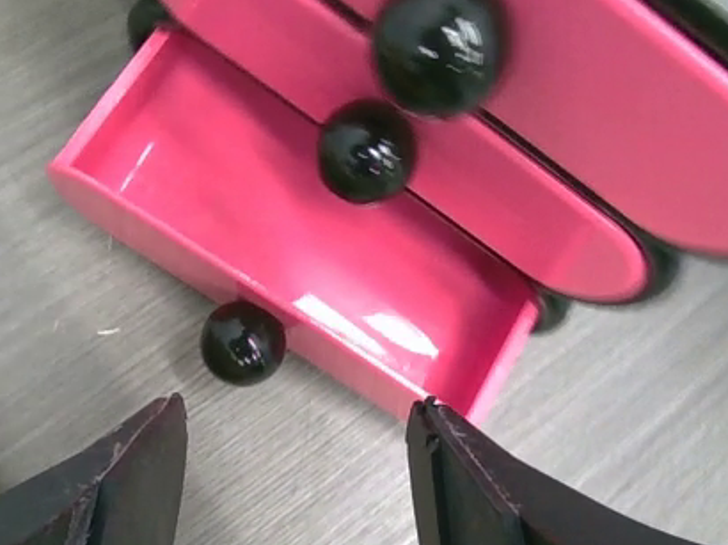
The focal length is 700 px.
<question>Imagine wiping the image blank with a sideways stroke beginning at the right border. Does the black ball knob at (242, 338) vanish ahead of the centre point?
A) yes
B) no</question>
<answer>B</answer>
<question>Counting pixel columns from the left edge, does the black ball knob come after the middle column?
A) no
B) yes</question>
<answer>A</answer>
